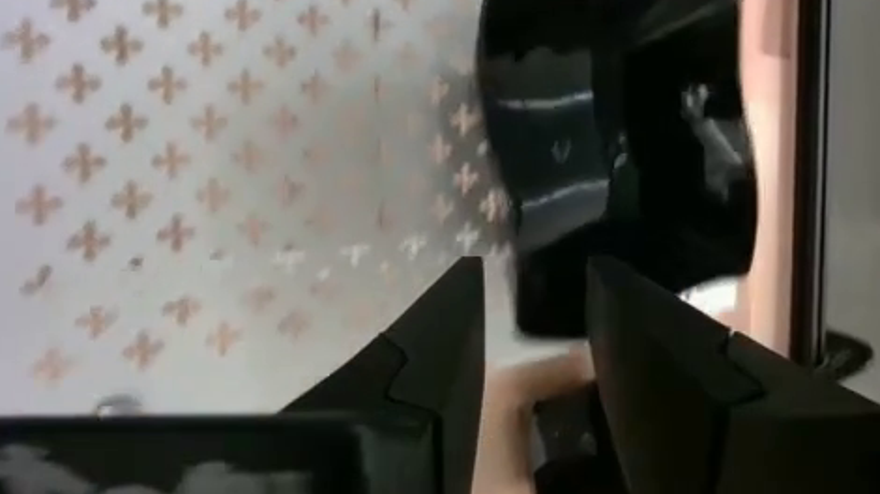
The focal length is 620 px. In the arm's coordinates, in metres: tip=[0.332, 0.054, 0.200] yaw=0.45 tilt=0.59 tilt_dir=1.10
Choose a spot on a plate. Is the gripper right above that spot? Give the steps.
Plate: pixel (622, 143)
Where the gripper would land: (423, 252)
Error right in the image ≈ 0.049 m
Error up in the image ≈ 0.030 m
Image right, in the arm's axes = (cos(yaw), sin(yaw)) = (cos(0.45), sin(0.45)) = (0.900, 0.435)
Image up, in the arm's axes = (-sin(yaw), cos(yaw)) = (-0.435, 0.900)
Move = error right · image right + error up · image up = 0.049 · (0.900, 0.435) + 0.030 · (-0.435, 0.900) = (0.031, 0.048) m
Goal = tip + move = (0.332, 0.054) + (0.031, 0.048) = (0.363, 0.102) m
Distance to move = √(0.031² + 0.048²) = 0.057 m
Lined up (within 0.02 m)? 0.057 ≥ 0.02, so no
